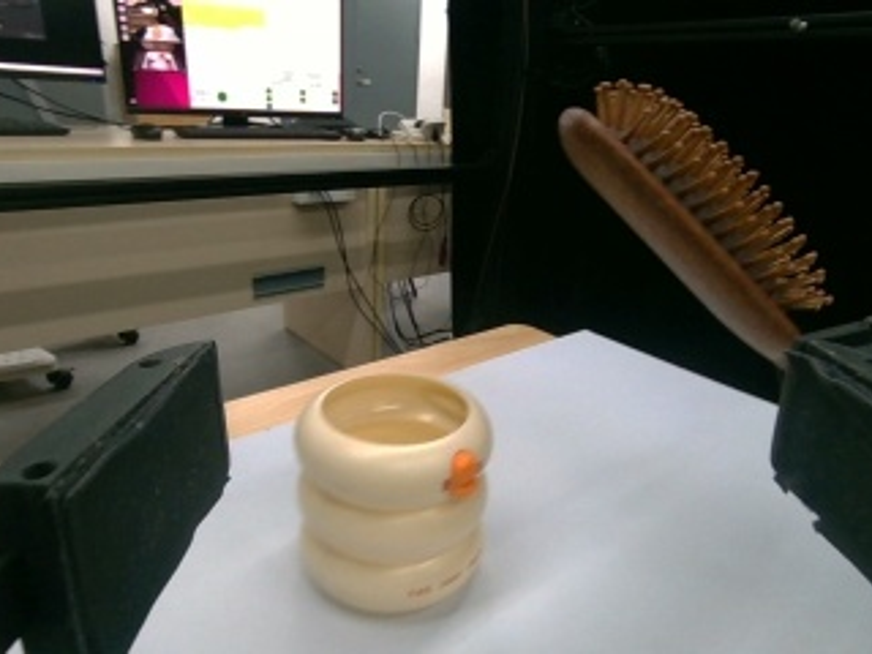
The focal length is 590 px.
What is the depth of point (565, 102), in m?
1.492
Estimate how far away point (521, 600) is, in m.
0.320
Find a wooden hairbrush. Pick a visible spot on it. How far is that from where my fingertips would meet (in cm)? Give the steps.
Where the fingertips would meet: pixel (485, 365), depth ≈ 11.4 cm
Wooden hairbrush: pixel (668, 175), depth ≈ 21.7 cm
Ahead = object depth - fingertip depth = 21.7 - 11.4 = 10.3 cm
Right of the fingertips ≈ 7.6 cm
Down from the fingertips ≈ -6.3 cm
Distance = √(ahead² + right² + down²) = √(10.3² + 7.6² + (-6.3)²) = 14.3 cm
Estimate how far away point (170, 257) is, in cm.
139.4
